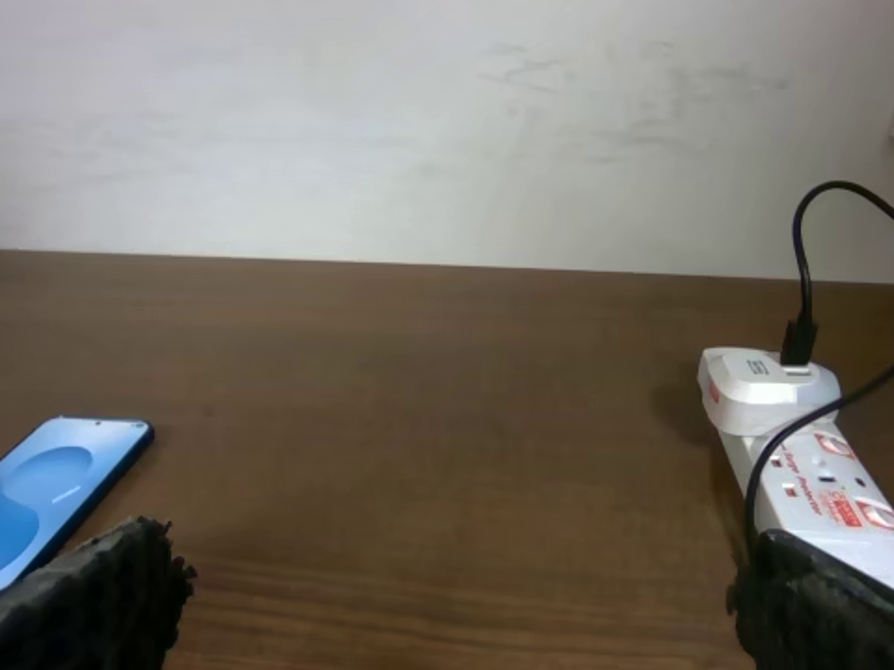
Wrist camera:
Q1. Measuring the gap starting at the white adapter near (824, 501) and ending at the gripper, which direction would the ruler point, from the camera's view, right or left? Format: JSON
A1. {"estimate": "left"}

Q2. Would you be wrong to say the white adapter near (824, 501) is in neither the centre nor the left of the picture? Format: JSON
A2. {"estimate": "no"}

